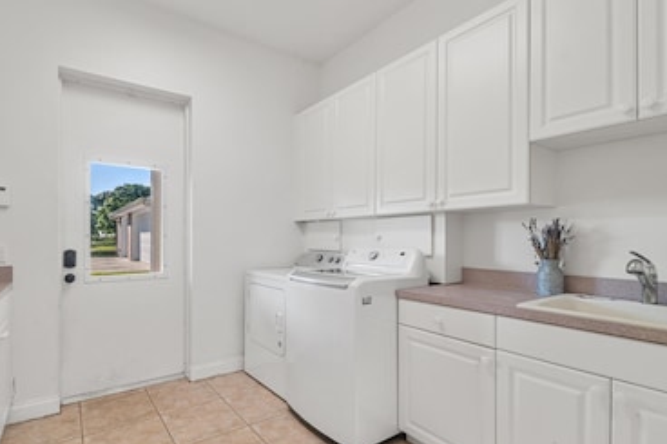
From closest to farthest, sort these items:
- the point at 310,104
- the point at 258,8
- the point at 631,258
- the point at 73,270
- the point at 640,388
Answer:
the point at 640,388, the point at 631,258, the point at 73,270, the point at 258,8, the point at 310,104

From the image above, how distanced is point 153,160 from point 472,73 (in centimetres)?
215

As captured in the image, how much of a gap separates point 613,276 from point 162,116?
2895 millimetres

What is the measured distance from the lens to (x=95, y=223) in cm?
239

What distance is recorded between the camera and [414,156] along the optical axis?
2331 millimetres

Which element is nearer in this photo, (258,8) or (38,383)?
(38,383)

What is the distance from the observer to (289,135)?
328cm

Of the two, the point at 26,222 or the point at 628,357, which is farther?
the point at 26,222

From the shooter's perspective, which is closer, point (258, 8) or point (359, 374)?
point (359, 374)

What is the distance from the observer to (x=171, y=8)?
8.60 feet

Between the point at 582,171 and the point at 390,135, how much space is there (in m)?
1.02

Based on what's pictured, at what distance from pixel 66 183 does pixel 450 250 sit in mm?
2486

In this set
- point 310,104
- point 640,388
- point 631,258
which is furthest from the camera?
point 310,104

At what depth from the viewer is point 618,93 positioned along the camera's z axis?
165 cm

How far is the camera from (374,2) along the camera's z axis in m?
2.78

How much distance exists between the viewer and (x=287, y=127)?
10.7 feet

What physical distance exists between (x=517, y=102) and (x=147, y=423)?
2618 mm

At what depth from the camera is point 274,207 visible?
3138mm

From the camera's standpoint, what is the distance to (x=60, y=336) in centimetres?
216

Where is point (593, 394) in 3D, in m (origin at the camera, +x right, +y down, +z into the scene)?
(0.87, 0.60, 1.37)

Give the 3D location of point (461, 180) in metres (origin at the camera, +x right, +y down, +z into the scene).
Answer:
(0.65, -0.21, 2.11)

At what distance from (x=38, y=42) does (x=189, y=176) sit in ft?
3.90

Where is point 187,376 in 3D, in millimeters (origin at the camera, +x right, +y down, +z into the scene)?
(-1137, 1181, 2659)
